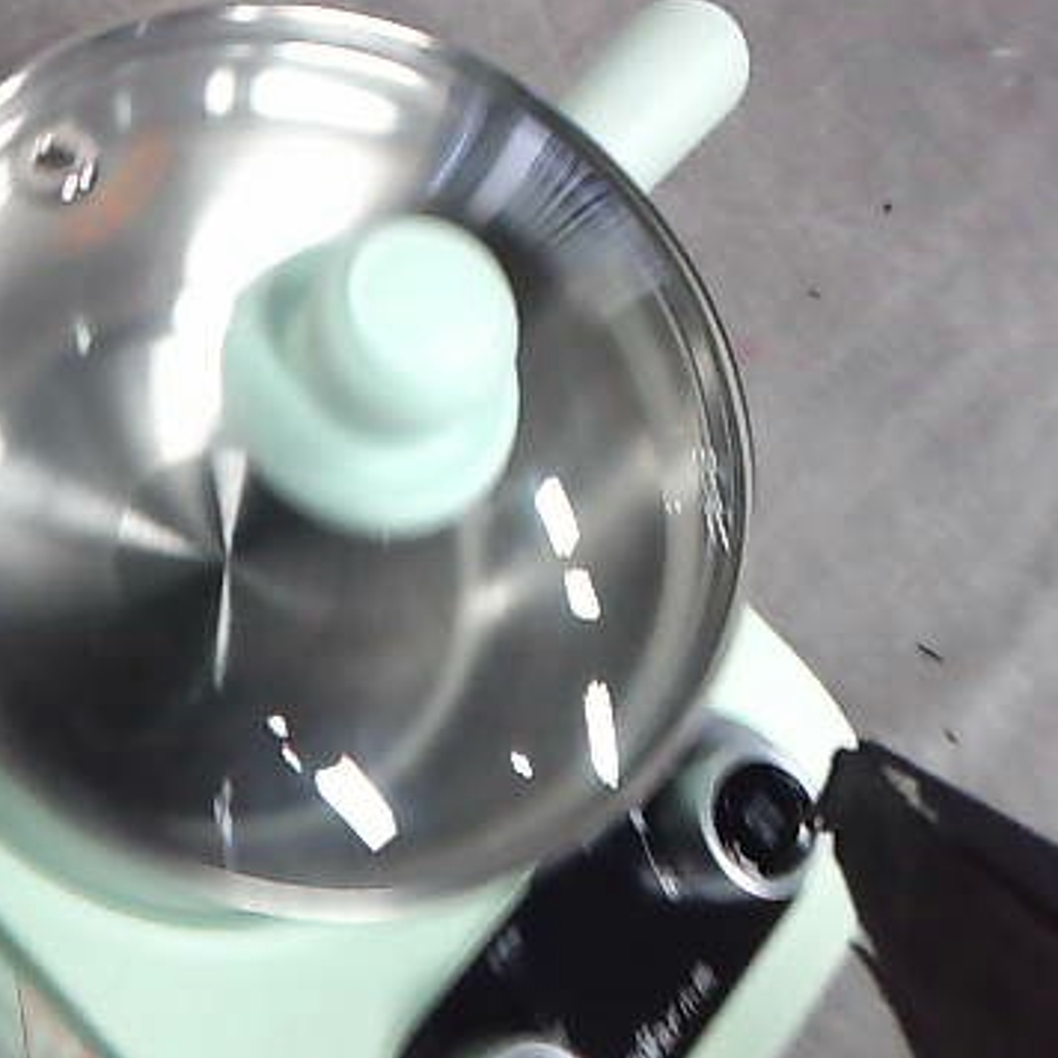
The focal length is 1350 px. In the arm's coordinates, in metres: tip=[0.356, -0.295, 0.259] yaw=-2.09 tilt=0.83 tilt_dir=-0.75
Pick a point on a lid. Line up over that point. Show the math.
Lid: pixel (298, 441)
Spot straight below the gripper: (212, 908)
Gap right in the image ≈ 0.006 m
Gap up in the image ≈ 0.064 m
Image right, in the arm's axes = (cos(yaw), sin(yaw)) = (cos(-2.09), sin(-2.09)) = (-0.496, -0.868)
Image up, in the arm's axes = (-sin(yaw), cos(yaw)) = (0.868, -0.496)
Move = gap right · image right + gap up · image up = 0.006 · (-0.496, -0.868) + 0.064 · (0.868, -0.496) = (0.053, -0.037) m
New position = tip + move = (0.356, -0.295) + (0.053, -0.037) = (0.409, -0.332) m
Distance to move = √(0.053² + (-0.037)²) = 0.065 m
Lined up to begin with (within 0.02 m)? 0.065 ≥ 0.02, so no
